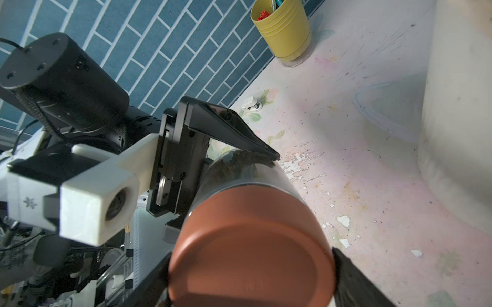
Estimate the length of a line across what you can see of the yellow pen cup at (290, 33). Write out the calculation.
Real size ≈ 13.2 cm
Edge pixels: (260, 33), (311, 33)
Size in pixels = 311 - 260 = 51 px
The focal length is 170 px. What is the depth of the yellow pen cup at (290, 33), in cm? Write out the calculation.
Distance from the camera = focal length × real size / size in pixels = 170 × 13.2 / 51 = 44.0 cm
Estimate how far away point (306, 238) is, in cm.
7.2
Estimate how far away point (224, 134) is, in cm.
13.7
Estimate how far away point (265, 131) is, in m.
0.51
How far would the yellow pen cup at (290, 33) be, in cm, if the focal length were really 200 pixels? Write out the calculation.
Distance from the camera = focal length × real size / size in pixels = 200 × 13.2 / 51 = 51.8 cm
